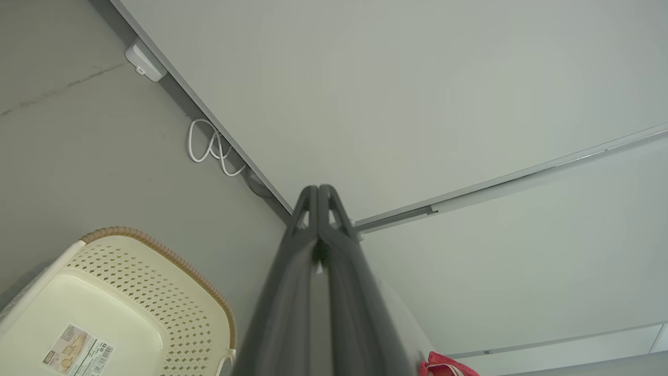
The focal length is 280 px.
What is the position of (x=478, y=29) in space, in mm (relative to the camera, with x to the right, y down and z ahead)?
(304, -332, 561)

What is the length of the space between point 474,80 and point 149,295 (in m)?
0.79

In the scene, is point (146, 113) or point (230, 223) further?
point (230, 223)

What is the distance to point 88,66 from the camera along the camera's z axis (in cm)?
53.2

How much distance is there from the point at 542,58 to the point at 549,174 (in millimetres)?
346

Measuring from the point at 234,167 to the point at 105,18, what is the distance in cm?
48.4

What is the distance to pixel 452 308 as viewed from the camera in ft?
4.15

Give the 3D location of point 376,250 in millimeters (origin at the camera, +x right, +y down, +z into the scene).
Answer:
(161, 232, 1054)

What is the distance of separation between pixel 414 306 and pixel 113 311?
1160mm

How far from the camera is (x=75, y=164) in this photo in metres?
0.46

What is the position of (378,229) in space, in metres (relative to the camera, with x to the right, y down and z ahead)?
(0.157, 0.144, 0.986)

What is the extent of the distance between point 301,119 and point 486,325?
1311 mm

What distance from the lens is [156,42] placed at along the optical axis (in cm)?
60.6

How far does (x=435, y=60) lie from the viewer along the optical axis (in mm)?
607

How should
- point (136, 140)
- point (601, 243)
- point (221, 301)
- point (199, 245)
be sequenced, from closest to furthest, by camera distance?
1. point (221, 301)
2. point (136, 140)
3. point (199, 245)
4. point (601, 243)

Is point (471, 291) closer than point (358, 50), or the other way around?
point (358, 50)

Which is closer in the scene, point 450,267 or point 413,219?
point 413,219

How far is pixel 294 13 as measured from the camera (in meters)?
0.56

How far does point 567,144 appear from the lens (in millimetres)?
720

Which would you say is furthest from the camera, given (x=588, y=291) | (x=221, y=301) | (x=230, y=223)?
(x=588, y=291)

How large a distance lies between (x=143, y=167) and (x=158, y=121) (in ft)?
0.46

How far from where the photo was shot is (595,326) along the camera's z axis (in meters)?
1.27

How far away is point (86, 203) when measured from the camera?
1.520 ft
